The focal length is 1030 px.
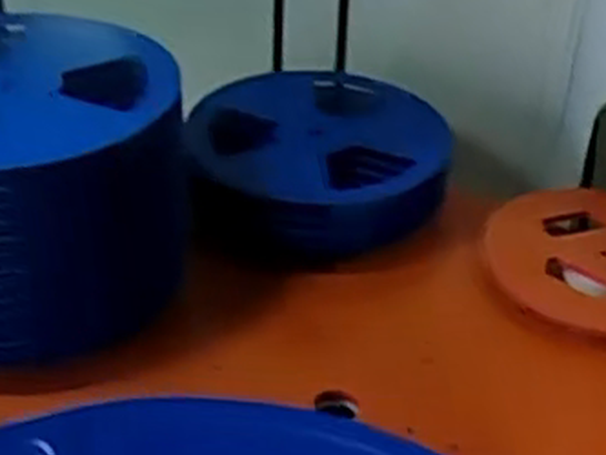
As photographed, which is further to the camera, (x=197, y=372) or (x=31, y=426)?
(x=197, y=372)

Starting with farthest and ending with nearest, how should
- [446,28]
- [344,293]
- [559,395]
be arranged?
[446,28], [344,293], [559,395]

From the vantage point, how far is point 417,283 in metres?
1.10

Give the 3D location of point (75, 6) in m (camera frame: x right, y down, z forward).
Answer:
(-0.348, -0.338, 1.589)

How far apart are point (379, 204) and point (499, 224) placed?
0.495 feet

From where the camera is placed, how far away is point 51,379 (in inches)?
39.24

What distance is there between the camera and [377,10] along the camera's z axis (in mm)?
1455

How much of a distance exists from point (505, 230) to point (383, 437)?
88.2 cm

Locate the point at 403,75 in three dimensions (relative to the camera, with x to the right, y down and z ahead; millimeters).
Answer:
(152, -231, 1558)

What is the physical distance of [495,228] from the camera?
3.791 ft

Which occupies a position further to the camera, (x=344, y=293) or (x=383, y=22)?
(x=383, y=22)

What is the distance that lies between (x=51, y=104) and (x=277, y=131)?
312mm

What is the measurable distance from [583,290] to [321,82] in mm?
397

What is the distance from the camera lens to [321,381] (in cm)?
101.2

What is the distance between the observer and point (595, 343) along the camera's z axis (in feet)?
3.44

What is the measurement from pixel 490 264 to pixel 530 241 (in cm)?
6.6

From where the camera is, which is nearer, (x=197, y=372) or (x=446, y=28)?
(x=197, y=372)

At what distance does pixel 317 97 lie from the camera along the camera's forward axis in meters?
1.22

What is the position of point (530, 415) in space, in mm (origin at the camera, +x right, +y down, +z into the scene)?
(216, 179, 977)

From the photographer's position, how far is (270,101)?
119.9 cm

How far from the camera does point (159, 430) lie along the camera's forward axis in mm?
307

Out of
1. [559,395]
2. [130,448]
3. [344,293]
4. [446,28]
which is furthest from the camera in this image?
[446,28]

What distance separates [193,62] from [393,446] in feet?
4.86
